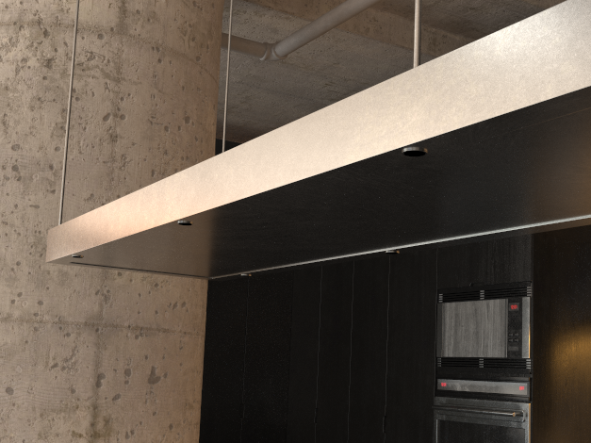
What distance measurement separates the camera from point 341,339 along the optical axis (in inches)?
212

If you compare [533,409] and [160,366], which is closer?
[160,366]

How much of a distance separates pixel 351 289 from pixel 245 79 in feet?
4.86

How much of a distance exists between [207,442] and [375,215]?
4.36 metres

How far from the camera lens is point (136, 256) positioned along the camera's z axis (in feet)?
6.81

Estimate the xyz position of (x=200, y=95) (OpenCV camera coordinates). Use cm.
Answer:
(-34, -45, 299)

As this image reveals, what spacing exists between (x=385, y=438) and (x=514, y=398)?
1.04m

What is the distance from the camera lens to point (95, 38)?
270 cm

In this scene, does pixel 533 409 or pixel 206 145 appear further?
pixel 533 409

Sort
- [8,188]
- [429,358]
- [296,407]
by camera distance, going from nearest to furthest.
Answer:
[8,188] < [429,358] < [296,407]

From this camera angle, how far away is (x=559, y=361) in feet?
13.6

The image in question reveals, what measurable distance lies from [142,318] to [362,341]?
2.73 metres

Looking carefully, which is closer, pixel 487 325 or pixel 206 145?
pixel 206 145

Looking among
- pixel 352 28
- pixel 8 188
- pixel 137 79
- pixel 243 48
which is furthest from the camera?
pixel 352 28

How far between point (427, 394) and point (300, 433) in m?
1.33

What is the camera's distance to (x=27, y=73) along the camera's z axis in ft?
8.67

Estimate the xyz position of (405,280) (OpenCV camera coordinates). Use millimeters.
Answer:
(645, 347, 4923)

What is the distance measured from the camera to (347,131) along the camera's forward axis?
1.09 metres

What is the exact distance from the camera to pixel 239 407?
18.5 ft

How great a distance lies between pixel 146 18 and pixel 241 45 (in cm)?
122

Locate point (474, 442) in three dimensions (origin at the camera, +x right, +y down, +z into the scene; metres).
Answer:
(0.92, 1.14, 4.28)

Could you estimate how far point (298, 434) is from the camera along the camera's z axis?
5663mm

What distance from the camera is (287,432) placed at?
228 inches
